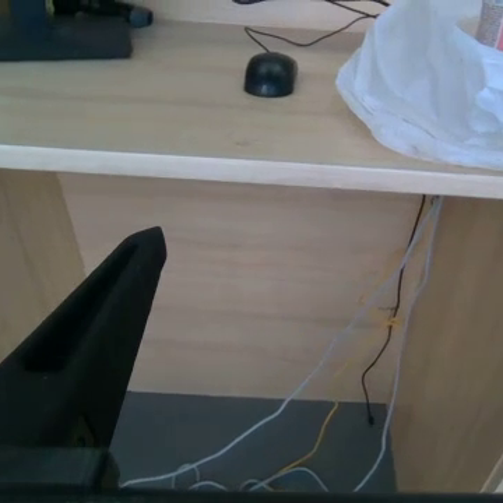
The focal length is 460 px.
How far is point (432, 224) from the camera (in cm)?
85.6
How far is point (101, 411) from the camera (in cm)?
8.8
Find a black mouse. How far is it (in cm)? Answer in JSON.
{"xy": [271, 71], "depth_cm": 44.4}
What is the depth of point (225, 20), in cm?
71.1
